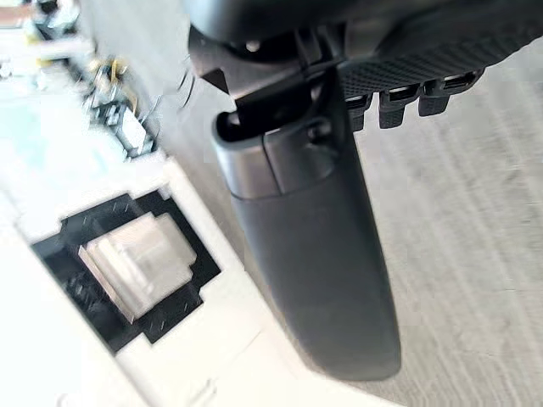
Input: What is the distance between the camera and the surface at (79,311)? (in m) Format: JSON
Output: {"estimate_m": 1.107}
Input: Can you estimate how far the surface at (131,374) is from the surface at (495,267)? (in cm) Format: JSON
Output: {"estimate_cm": 144.0}
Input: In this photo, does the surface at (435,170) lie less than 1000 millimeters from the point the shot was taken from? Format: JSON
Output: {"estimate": true}
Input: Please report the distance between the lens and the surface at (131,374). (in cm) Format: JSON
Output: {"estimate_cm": 114.9}
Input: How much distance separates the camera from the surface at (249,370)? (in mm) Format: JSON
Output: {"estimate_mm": 1262}
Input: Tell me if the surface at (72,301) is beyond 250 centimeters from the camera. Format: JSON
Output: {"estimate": false}
